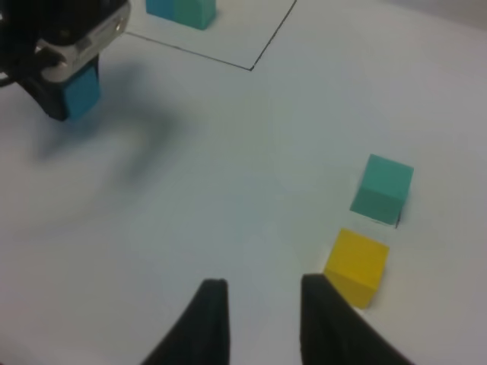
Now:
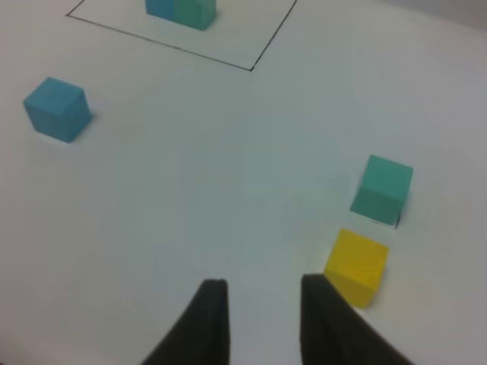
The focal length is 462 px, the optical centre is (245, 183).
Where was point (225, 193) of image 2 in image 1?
[225, 193]
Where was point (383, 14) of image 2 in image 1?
[384, 13]
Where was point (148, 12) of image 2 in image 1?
[147, 11]
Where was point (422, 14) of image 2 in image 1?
[422, 13]
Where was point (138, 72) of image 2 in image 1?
[138, 72]
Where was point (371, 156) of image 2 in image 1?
[371, 156]
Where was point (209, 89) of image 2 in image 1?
[209, 88]
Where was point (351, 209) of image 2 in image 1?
[351, 209]
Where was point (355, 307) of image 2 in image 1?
[355, 307]
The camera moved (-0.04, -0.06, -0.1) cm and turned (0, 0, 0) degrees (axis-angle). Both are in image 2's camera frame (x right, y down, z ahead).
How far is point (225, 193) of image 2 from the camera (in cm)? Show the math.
In image 1: (225, 193)
Lens distortion: small
Corrected for the turn = (225, 193) rotated by (0, 0, 0) degrees = (225, 193)
Disparity in x = 225 - 225 = 0 px, too small to triangulate
Depth by eye: about 43.7 cm
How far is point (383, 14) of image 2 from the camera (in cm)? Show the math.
In image 1: (384, 13)
Lens distortion: small
Corrected for the turn = (384, 13) rotated by (0, 0, 0) degrees = (384, 13)
Disparity in x = 384 - 383 = 1 px, too small to triangulate
Depth by eye: about 64.3 cm
